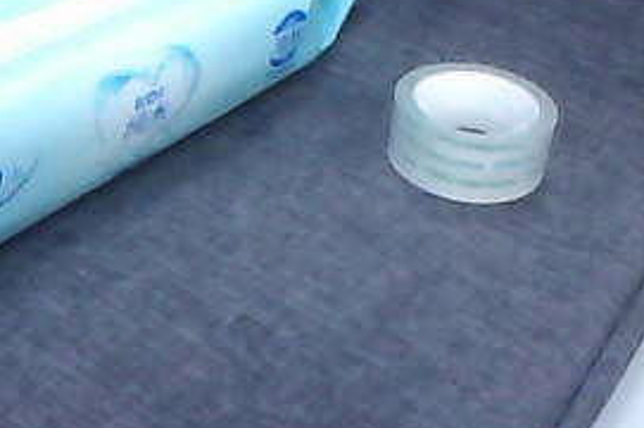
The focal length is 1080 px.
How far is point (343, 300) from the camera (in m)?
0.259
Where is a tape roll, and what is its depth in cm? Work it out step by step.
Location: (474, 124)
Edge pixels: (393, 123), (551, 143)
Size in pixels = √((551 - 393)² + (143 - 123)²) = 159 px
Real size ≈ 4.4 cm
Depth = focal length · real size / size in pixels = 1080 · 4.4 / 159 = 29.9 cm
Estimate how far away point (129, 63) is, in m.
0.264
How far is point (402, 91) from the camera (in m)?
0.300
